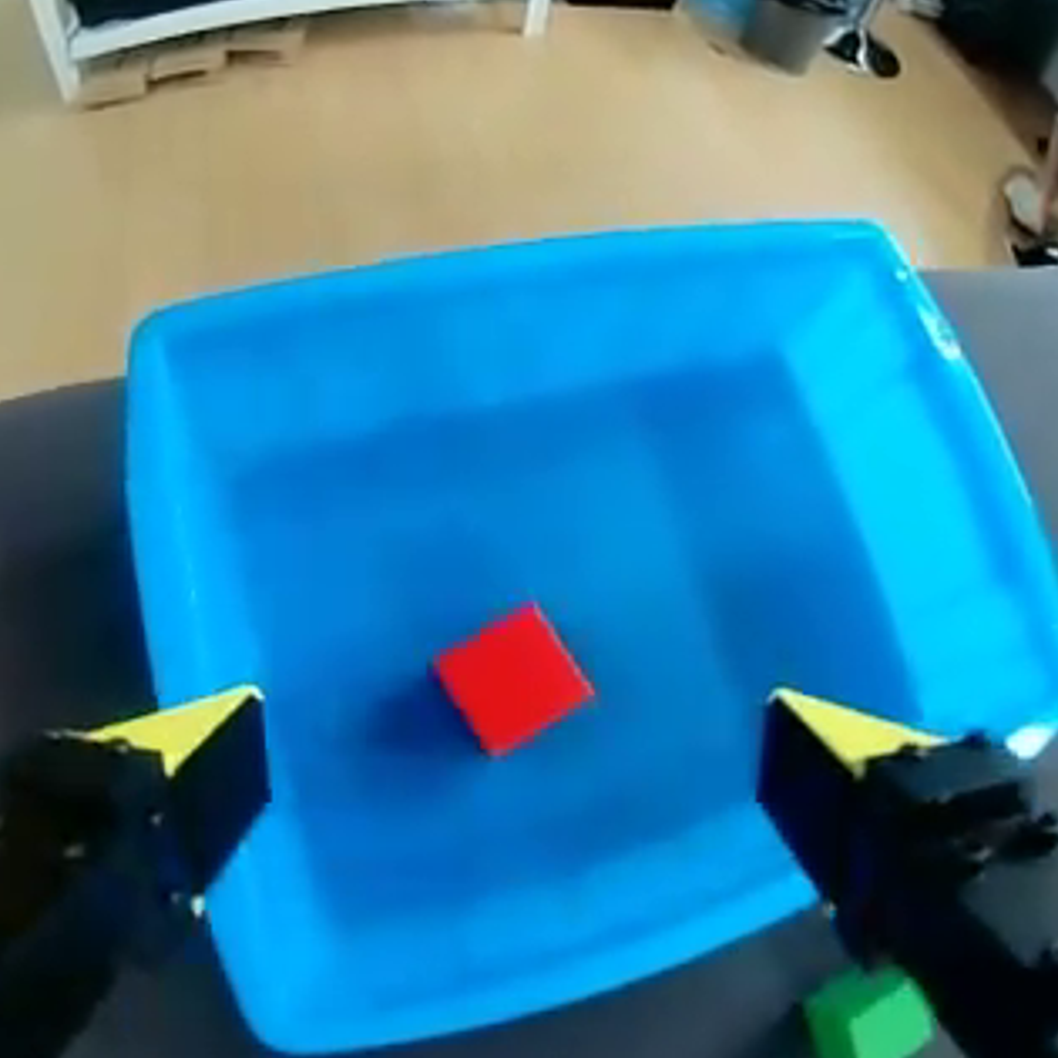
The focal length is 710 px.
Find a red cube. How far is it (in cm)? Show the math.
Location: (515, 680)
Edge pixels: (462, 712), (563, 645)
Size in the image = √((563 − 462)² + (712 − 645)²) = 121 px
Real size ≈ 3.0 cm
Depth = focal length × real size / size in the image = 710 × 3.0 / 121 = 17.6 cm
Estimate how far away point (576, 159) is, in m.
1.318
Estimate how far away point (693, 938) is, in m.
0.111
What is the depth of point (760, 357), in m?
0.249
